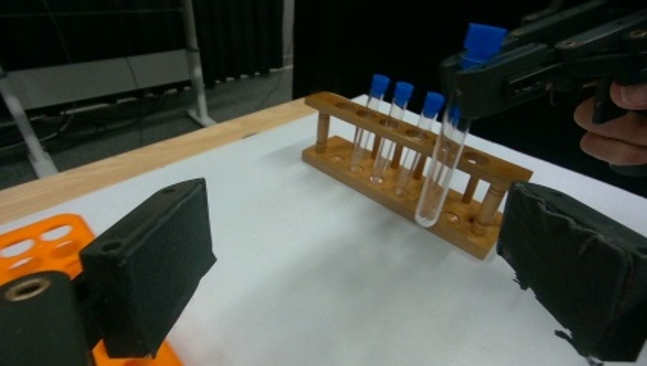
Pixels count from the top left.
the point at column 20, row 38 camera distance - 1405 mm.
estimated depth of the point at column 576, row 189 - 421 mm.
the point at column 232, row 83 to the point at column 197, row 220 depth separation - 2291 mm.
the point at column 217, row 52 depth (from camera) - 2205 mm.
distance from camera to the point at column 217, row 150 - 435 mm.
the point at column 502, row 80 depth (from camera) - 148 mm.
